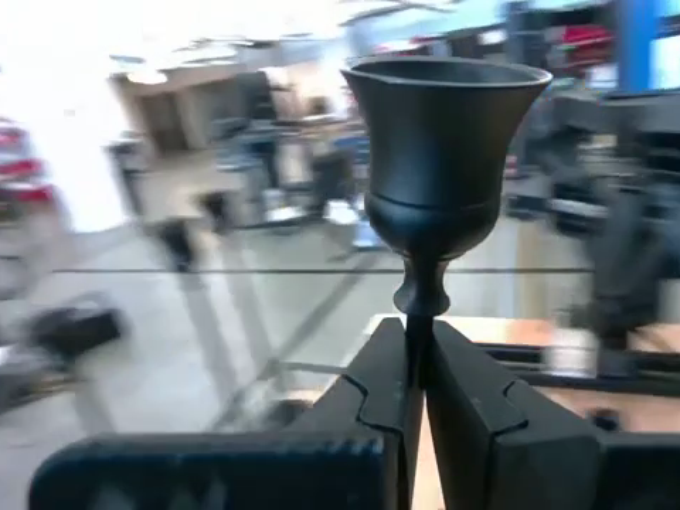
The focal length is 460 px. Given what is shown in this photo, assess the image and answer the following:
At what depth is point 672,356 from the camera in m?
0.583

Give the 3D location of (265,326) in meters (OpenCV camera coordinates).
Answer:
(-0.446, 0.435, 2.831)

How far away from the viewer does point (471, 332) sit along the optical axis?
2.559 ft

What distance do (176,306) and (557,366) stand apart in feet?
10.252

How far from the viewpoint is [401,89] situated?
0.074 meters

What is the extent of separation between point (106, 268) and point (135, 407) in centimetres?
254.5

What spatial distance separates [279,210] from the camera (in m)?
4.390

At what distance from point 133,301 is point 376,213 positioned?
12.725 feet

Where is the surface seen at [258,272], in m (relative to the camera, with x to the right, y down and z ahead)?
(-0.631, 0.139, 3.666)

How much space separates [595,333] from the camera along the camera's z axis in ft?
1.889

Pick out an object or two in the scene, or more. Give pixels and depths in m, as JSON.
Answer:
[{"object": "cup", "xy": [444, 135], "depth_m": 0.076}]

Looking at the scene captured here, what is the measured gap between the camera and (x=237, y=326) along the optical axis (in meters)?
2.902

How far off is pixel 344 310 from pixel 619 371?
7.422ft

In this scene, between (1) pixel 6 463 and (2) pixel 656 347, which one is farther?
(1) pixel 6 463

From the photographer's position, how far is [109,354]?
2879 mm

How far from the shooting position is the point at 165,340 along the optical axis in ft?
9.563

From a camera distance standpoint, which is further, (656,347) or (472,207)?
(656,347)
